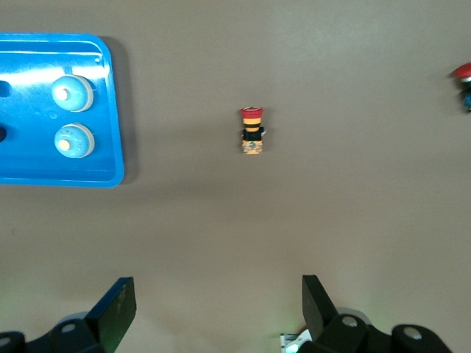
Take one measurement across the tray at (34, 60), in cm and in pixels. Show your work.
True size ≈ 26.6 cm
Edge pixels: (62, 34), (62, 185)
Size in the image = 185 − 34 = 151 px
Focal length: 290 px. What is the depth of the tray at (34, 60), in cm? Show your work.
Depth = focal length × true size / size in the image = 290 × 26.6 / 151 = 51.1 cm
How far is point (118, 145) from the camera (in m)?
0.503
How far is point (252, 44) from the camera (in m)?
0.463
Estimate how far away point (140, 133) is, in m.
0.525
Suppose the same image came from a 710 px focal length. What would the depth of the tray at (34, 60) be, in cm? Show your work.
Depth = focal length × true size / size in the image = 710 × 26.6 / 151 = 125.1 cm
